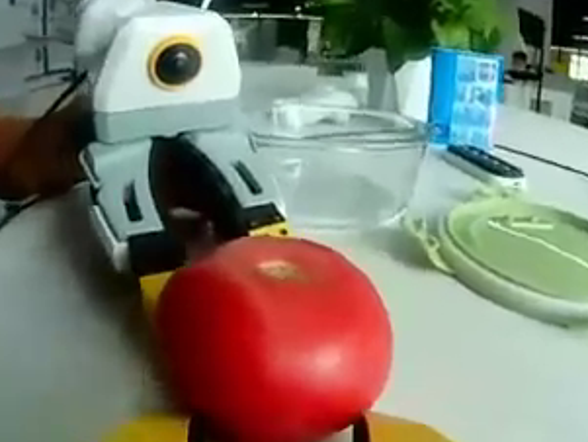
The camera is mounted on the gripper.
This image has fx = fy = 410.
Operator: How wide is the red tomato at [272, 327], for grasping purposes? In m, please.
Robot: 0.056
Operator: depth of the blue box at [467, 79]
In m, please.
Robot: 0.496
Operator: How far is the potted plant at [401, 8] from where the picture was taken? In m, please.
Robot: 0.594
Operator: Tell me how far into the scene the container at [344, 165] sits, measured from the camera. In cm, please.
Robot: 25.8
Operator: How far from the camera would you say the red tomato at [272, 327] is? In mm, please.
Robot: 88
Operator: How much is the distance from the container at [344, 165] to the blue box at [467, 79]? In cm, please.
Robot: 34.9
